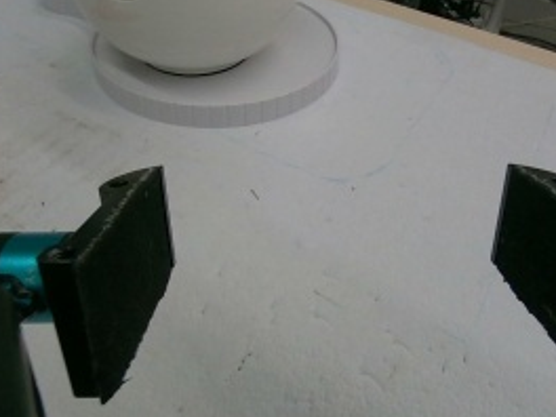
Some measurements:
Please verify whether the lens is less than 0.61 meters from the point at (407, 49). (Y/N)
Y.
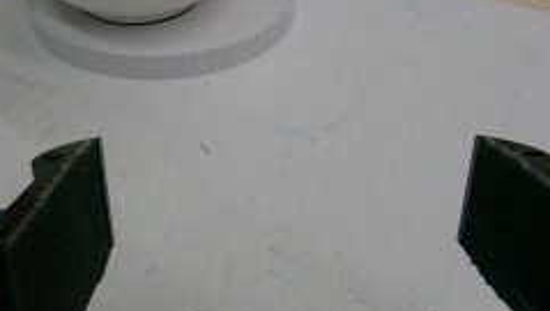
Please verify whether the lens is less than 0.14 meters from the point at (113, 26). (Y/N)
N.
